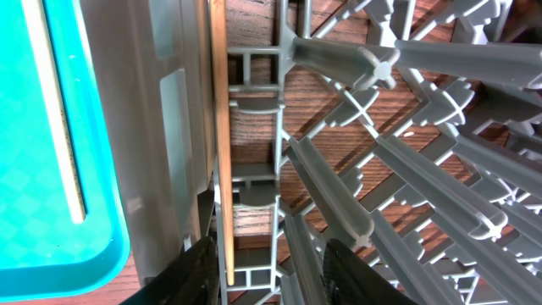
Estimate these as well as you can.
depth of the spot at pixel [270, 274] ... 0.197 m
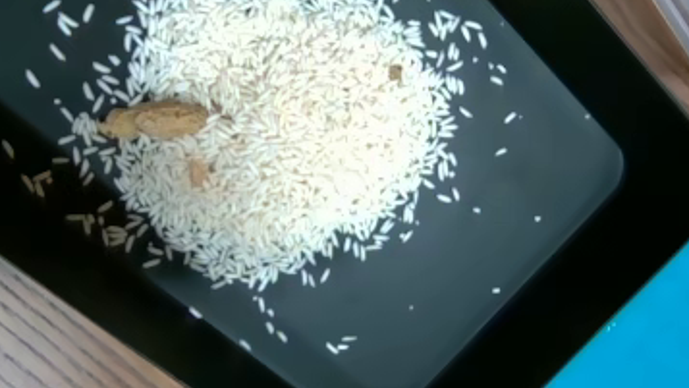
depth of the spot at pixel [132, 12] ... 0.218 m
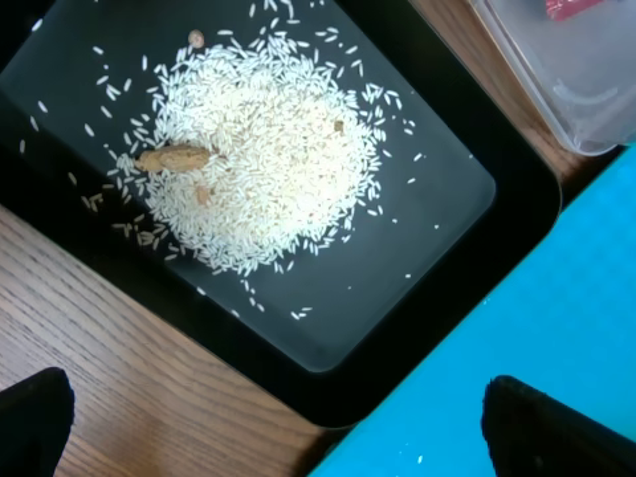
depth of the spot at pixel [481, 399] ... 0.312 m
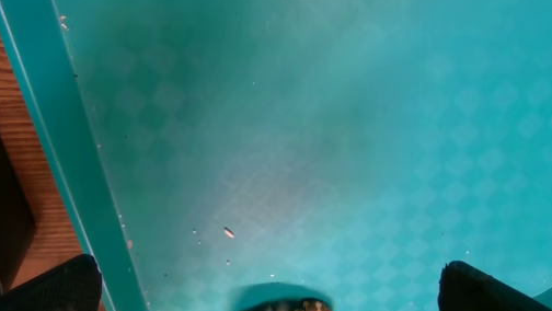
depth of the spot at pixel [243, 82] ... 0.159 m
